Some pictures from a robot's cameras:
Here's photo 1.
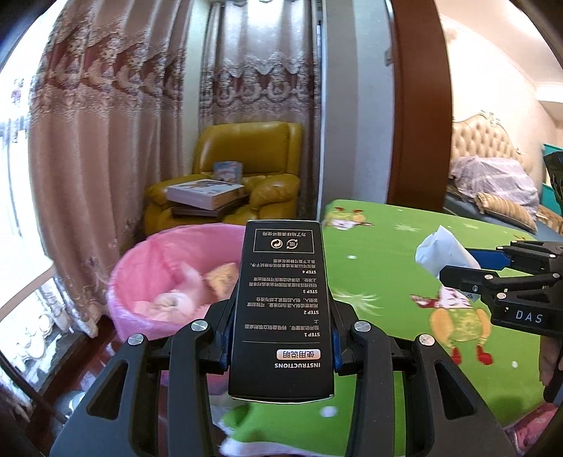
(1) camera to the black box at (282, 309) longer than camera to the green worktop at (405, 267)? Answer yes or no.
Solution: No.
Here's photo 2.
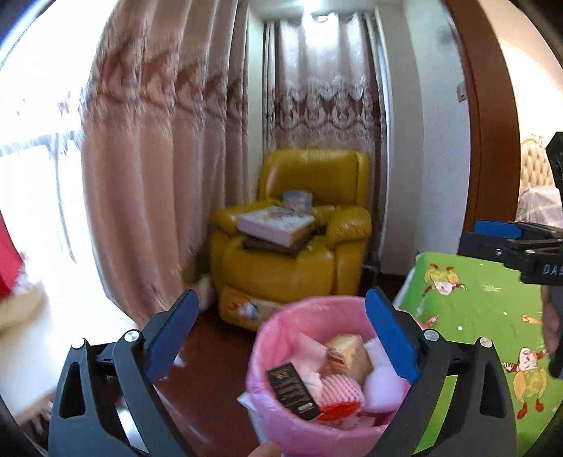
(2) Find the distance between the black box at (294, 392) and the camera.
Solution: 20.0 centimetres.
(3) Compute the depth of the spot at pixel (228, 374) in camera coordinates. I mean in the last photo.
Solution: 85.1 centimetres.
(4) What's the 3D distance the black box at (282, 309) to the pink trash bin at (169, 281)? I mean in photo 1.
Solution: 31.7 centimetres.
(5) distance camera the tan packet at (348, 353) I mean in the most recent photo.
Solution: 28.9 centimetres.
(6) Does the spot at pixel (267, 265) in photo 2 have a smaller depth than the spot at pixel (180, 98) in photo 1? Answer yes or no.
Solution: Yes.
